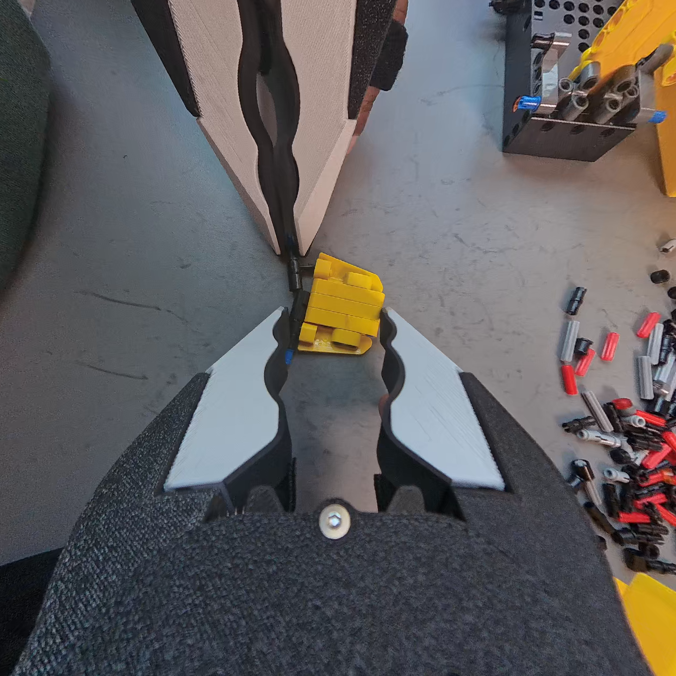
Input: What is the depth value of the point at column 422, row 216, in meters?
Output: 0.164 m, roughly.
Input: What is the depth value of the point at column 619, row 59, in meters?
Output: 0.130 m, roughly.
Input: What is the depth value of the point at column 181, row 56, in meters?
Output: 0.101 m, roughly.
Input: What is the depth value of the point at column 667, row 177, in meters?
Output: 0.167 m, roughly.
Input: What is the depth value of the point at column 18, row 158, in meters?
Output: 0.145 m, roughly.
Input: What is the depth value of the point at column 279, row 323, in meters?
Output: 0.122 m, roughly.
